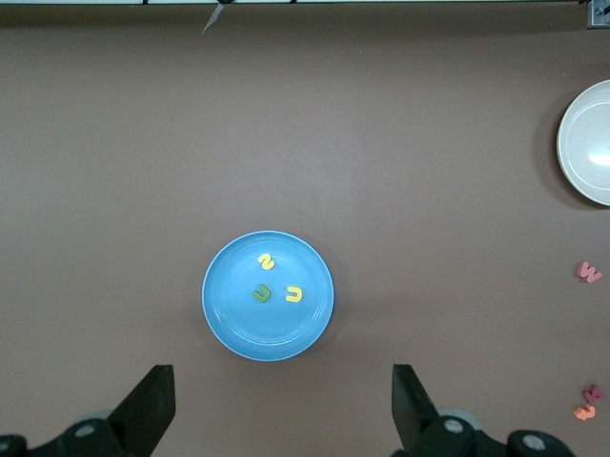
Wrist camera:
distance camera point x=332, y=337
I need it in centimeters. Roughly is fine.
around 58 cm

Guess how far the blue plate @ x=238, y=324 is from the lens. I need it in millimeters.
around 571 mm

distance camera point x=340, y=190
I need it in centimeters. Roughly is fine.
around 58 cm

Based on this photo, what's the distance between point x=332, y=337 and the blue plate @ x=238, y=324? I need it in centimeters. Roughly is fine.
around 15 cm

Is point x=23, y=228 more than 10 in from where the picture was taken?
yes

